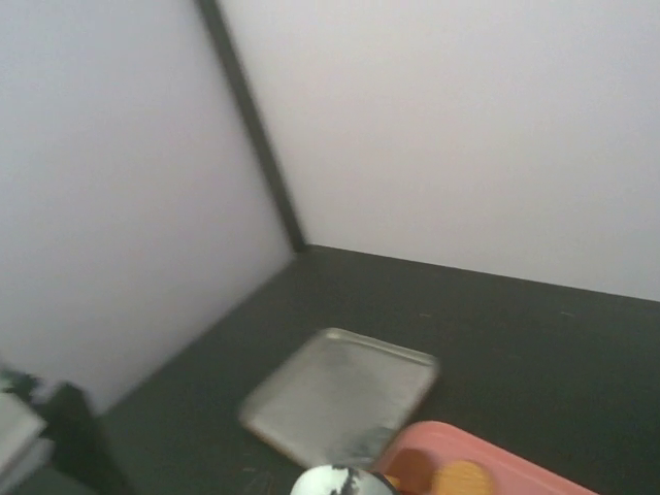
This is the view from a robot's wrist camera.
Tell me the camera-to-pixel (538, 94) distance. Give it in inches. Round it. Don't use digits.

twenty inches

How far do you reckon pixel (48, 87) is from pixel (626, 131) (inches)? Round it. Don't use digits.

twenty-eight inches

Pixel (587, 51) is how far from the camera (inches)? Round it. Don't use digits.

eighteen inches

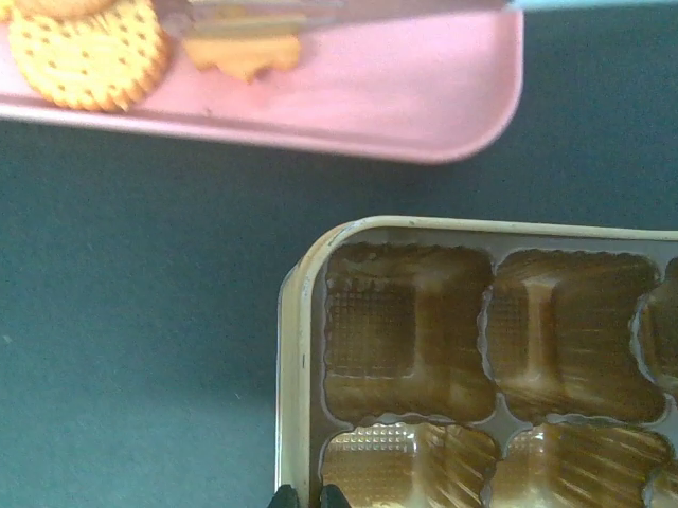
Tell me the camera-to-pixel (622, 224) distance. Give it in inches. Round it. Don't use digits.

seven inches

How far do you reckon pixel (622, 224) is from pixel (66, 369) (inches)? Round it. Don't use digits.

eight inches

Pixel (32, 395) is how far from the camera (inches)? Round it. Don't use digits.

five inches

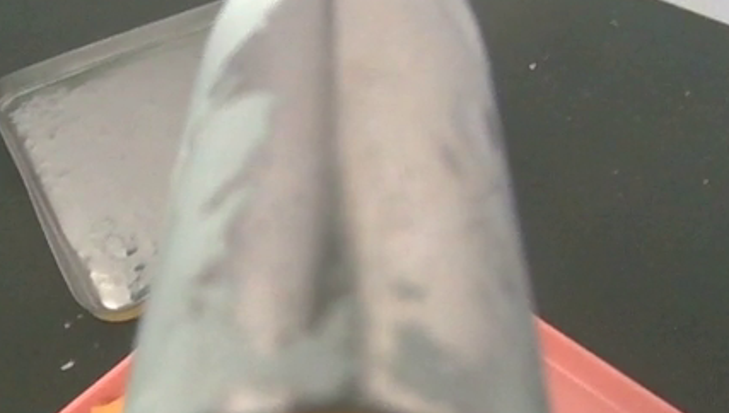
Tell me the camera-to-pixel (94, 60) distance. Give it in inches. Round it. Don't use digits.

seventeen inches

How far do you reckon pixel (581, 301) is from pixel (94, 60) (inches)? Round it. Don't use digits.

twelve inches

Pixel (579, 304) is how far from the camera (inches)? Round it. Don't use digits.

thirteen inches

